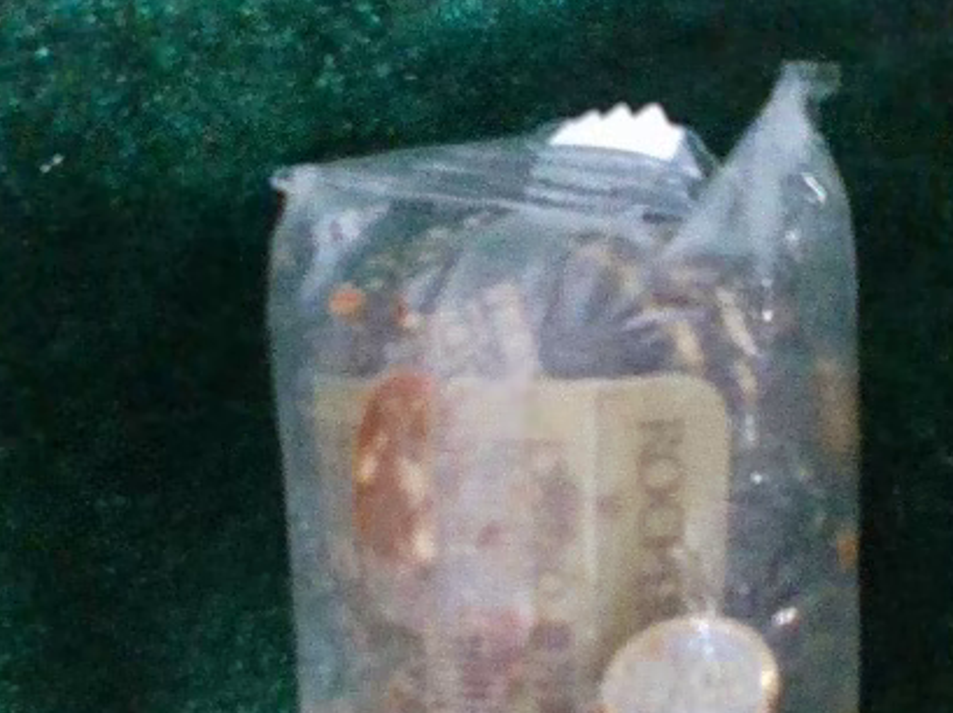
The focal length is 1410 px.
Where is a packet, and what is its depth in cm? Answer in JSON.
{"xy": [565, 355], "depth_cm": 9.9}
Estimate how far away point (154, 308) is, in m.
0.133
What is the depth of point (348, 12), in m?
0.126
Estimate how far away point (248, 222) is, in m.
0.131
